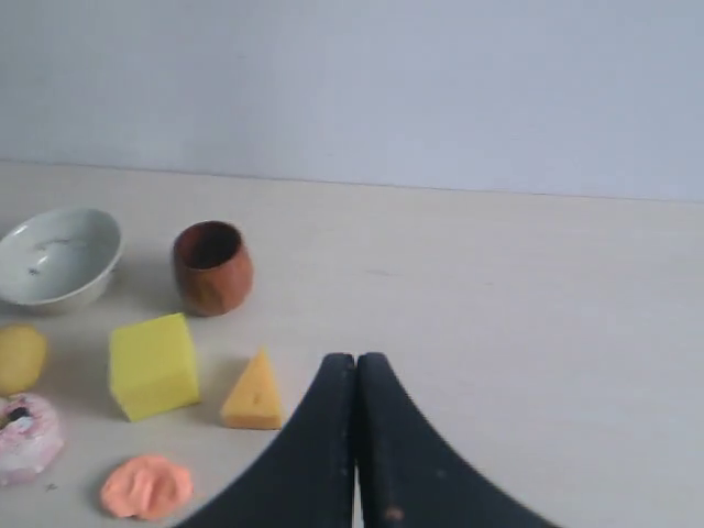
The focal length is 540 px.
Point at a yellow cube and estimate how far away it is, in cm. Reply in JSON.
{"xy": [155, 366], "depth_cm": 45.3}
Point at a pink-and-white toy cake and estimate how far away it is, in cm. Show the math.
Position in the image: (24, 439)
Edges: (32, 394), (32, 479)
Span in the image = 479 − 394 = 85 px
Real span ≈ 6.7 cm
Depth = focal length × real span ÷ span in the image = 540 × 6.7 ÷ 85 = 42.6 cm
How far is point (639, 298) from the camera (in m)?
0.572
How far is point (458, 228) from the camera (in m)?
0.643
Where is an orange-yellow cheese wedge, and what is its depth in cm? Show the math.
Position in the image: (254, 392)
Edges: (251, 359), (251, 428)
Span in the image = 428 − 359 = 69 px
Real span ≈ 5.8 cm
Depth = focal length × real span ÷ span in the image = 540 × 5.8 ÷ 69 = 45.4 cm
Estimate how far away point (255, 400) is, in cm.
46.0
